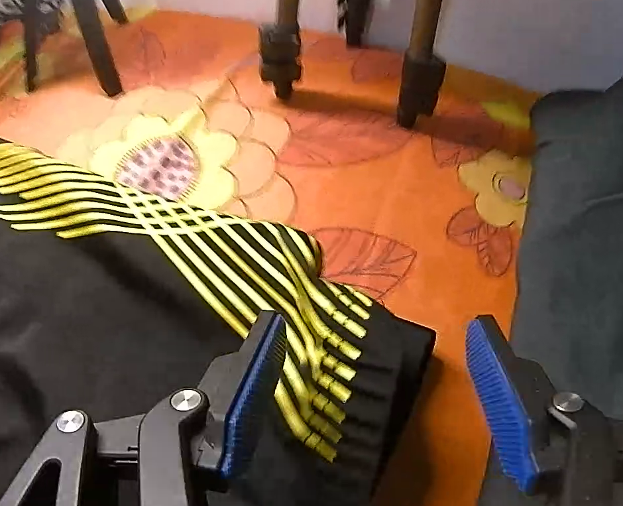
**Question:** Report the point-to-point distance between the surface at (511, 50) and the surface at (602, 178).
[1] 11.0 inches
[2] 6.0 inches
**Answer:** [2]

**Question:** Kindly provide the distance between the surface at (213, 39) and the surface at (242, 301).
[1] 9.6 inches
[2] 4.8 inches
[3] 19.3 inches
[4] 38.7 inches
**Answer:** [1]

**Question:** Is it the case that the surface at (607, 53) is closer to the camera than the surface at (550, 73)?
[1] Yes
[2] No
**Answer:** [1]

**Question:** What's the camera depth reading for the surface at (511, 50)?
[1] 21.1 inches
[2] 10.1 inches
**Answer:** [2]

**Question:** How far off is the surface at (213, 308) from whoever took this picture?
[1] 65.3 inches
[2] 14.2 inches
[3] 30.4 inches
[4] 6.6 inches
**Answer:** [4]

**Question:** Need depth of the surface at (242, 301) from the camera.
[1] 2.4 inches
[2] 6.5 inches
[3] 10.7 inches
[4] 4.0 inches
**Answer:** [2]

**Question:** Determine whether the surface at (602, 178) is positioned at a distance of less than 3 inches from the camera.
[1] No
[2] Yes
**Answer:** [1]

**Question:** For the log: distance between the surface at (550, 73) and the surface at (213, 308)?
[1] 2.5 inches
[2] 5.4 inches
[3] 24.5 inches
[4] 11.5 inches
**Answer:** [4]

